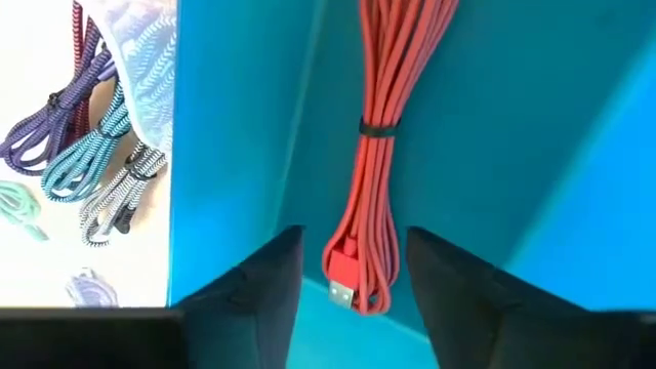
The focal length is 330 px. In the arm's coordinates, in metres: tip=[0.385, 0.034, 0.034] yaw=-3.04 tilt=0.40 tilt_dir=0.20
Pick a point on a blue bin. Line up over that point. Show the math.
Blue bin: pixel (574, 122)
Where the gripper would land: (381, 202)
Offset right in the picture ≈ 0.063 m
Offset up in the picture ≈ 0.034 m
Picture right, in the arm's axes = (cos(yaw), sin(yaw)) = (cos(-3.04), sin(-3.04)) = (-0.995, -0.101)
Picture up, in the arm's axes = (-sin(yaw), cos(yaw)) = (0.101, -0.995)
Move = offset right * picture right + offset up * picture up = 0.063 * (-0.995, -0.101) + 0.034 * (0.101, -0.995) = (-0.059, -0.040) m
New position = tip + move = (0.385, 0.034) + (-0.059, -0.040) = (0.326, -0.006) m
Distance to move = sqrt((-0.059)^2 + (-0.040)^2) = 0.071 m
Lined up already (within 0.02 m)? 0.071 >= 0.02, so no
